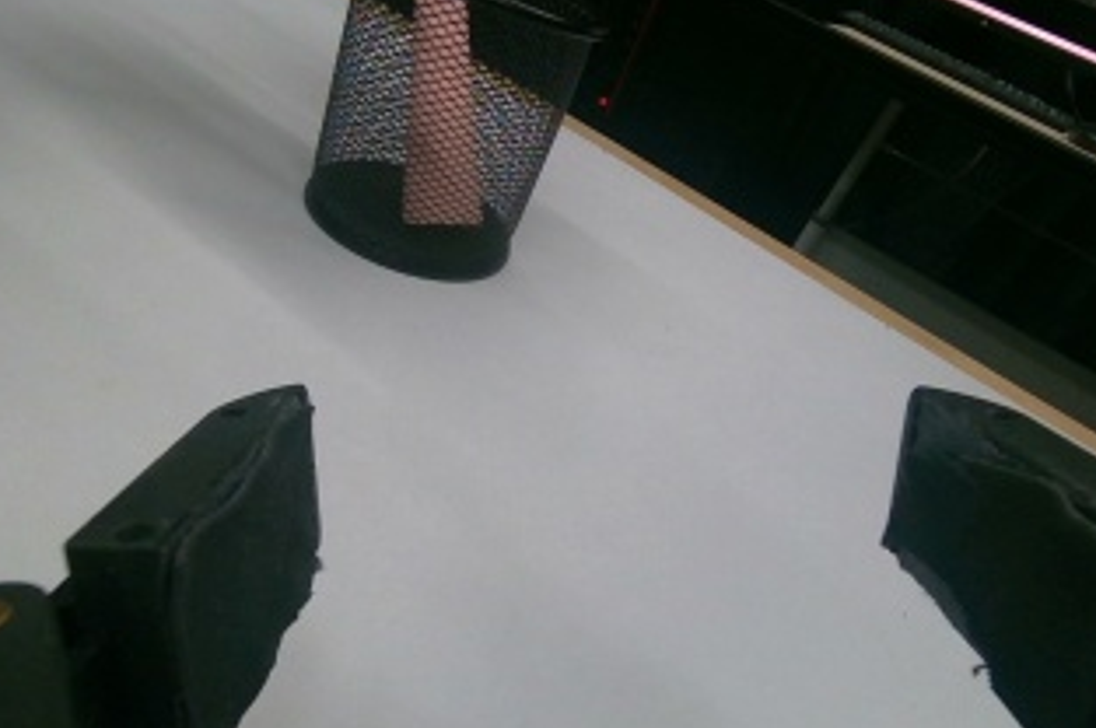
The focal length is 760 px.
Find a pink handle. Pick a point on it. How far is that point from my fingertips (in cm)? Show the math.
Where the fingertips would meet: pixel (598, 422), depth ≈ 11.2 cm
Pink handle: pixel (442, 106), depth ≈ 24.4 cm
Forward = object depth − fingertip depth = 24.4 − 11.2 = 13.2 cm
Right of the fingertips ≈ -3.9 cm
Down from the fingertips ≈ -9.3 cm
Total distance = √(forward² + right² + down²) = √(13.2² + (-3.9)² + (-9.3)²) = 16.6 cm
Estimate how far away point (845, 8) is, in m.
1.432
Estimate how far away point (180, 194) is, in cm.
26.2
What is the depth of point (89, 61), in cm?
31.5
